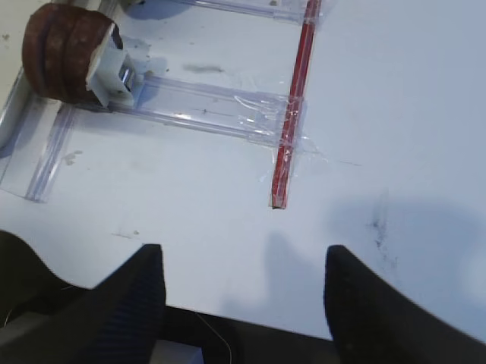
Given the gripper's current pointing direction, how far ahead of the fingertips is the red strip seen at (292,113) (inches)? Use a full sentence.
Counting only the direction the gripper points, the red strip seen at (292,113) is ahead of the jaw tips by 7.0 in.
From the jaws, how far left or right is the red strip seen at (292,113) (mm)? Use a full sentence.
Seen from the wrist camera, the red strip seen at (292,113) is offset from the fingertips by 37 mm to the right.
